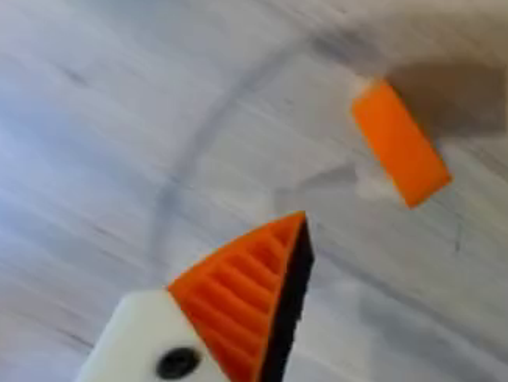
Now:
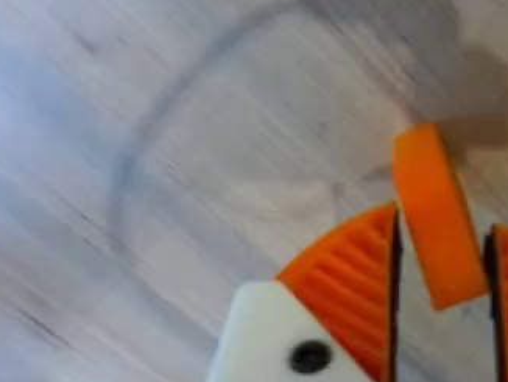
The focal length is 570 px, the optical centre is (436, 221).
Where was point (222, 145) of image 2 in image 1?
[205, 139]
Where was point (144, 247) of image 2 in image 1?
[157, 247]
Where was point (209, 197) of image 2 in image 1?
[205, 188]
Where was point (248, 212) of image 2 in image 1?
[242, 195]
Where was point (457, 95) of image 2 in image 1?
[399, 48]
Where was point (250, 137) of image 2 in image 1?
[228, 126]
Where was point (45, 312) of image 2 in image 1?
[84, 328]
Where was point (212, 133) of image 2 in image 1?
[195, 129]
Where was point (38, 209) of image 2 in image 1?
[59, 232]
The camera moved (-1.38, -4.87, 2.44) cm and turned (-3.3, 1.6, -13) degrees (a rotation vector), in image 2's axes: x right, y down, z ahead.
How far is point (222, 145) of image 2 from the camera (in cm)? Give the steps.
Match in image 1: (205, 139)
Lens distortion: small
Corrected for the turn = (205, 139) rotated by (3.3, -1.6, 13) degrees = (212, 51)
Shift in y = 51 − 145 = -94 px
Pixels from centre = 51 − 221 = -170 px
Depth = (focal length × move down − pixels from centre × move ahead) / shift = (570 × (-4.87) − (-170) × 2.44) / (-94) = (-2775.9 − (-414.8)) / (-94) = -2361.1 / (-94) = 25.1 cm
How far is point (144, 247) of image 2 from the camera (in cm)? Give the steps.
Match in image 1: (157, 247)
Lens distortion: small
Corrected for the turn = (157, 247) rotated by (3.3, -1.6, 13) degrees = (142, 148)
Shift in y = 148 − 247 = -99 px
Pixels from centre = 148 − 221 = -73 px
Depth = (focal length × move down − pixels from centre × move ahead) / shift = (570 × (-4.87) − (-73) × 2.44) / (-99) = (-2775.9 − (-178.12)) / (-99) = -2597.78 / (-99) = 26.2 cm
